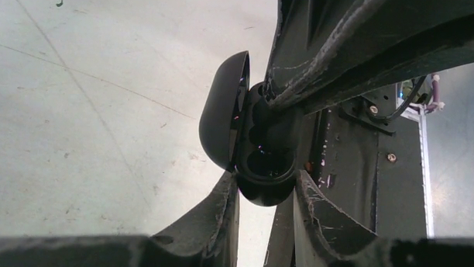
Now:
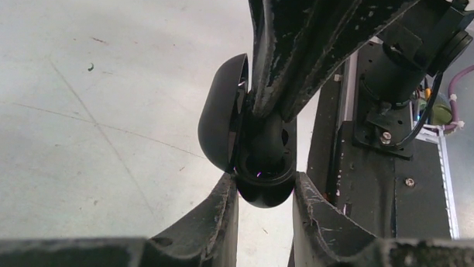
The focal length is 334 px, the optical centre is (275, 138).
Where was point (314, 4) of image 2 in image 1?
moved
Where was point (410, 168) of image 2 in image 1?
[393, 143]
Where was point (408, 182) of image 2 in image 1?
[390, 157]
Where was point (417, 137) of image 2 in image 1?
[402, 114]
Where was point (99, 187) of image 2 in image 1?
[70, 138]
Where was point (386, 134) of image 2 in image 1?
[372, 108]
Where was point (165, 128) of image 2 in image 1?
[145, 80]
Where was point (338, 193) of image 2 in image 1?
[322, 163]
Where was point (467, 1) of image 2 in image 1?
moved
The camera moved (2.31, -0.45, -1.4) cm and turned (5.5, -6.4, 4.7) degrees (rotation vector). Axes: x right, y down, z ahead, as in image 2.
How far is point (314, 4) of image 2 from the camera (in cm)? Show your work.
In image 1: it moved, so can't triangulate
Estimated depth ≈ 7.2 cm
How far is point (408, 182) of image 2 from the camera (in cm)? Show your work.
In image 1: (390, 157)
Lens distortion: small
With the camera's turn undone = (390, 157) rotated by (-5.5, 6.4, -4.7) degrees = (437, 179)
Parallax in x = 437 − 408 = 29 px
Pixels from centre = 437 − 275 = 162 px
Depth = (focal length × move right − pixels from centre × move ahead) / parallax = (334 × 2.31 − 162 × (-1.4)) / 29 = (771.54 − (-226.8)) / 29 = 998.34 / 29 = 34.4 cm
